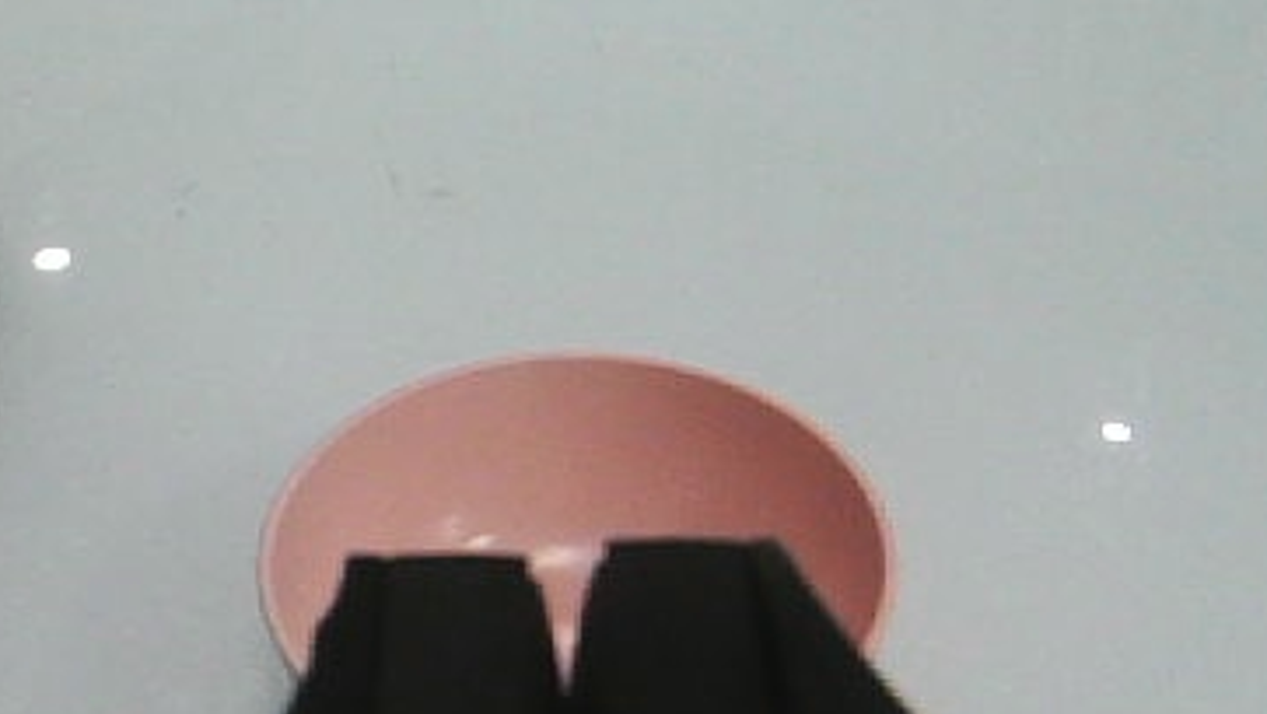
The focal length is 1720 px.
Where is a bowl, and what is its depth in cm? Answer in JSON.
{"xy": [554, 456], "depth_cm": 42.2}
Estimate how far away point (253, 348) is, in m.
0.529
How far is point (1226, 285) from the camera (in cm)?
55.4
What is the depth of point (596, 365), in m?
0.422
